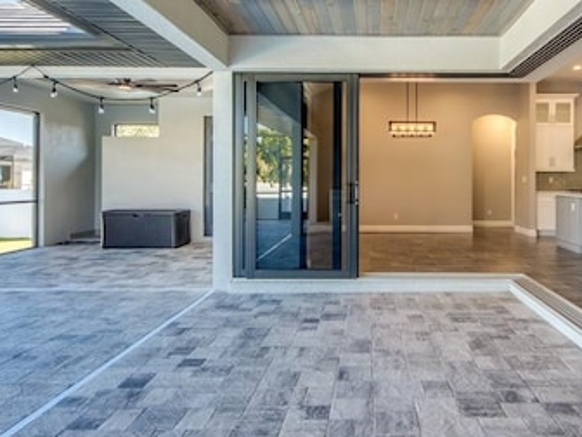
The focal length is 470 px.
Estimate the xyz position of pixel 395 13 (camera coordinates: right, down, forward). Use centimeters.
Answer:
(101, -195, 416)

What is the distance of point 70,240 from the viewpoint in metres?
10.5

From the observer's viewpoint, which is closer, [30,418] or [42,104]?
[30,418]

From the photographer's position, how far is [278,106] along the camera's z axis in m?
5.45

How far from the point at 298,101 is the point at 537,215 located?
19.2ft

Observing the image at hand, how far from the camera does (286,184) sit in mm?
5559

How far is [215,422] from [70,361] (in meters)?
1.58

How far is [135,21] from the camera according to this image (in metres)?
4.11

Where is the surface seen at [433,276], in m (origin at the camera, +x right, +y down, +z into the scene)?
(1.71, 0.67, 5.35)

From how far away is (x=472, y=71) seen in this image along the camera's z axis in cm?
488

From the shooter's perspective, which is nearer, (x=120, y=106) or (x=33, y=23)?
(x=33, y=23)

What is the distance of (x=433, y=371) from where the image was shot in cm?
314

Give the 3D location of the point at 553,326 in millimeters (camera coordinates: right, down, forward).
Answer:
(2301, 943, 3841)

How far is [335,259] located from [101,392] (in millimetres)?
2894

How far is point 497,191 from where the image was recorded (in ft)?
34.8

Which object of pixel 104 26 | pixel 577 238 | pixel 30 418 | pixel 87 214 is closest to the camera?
pixel 30 418

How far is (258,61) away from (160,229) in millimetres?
5005

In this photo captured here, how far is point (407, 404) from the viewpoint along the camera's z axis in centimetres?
273

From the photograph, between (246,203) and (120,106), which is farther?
(120,106)

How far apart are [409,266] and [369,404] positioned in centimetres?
352

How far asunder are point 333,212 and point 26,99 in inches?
260

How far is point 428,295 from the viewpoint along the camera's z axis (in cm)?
511

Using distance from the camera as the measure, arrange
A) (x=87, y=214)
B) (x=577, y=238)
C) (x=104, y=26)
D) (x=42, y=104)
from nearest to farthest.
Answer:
(x=104, y=26), (x=577, y=238), (x=42, y=104), (x=87, y=214)
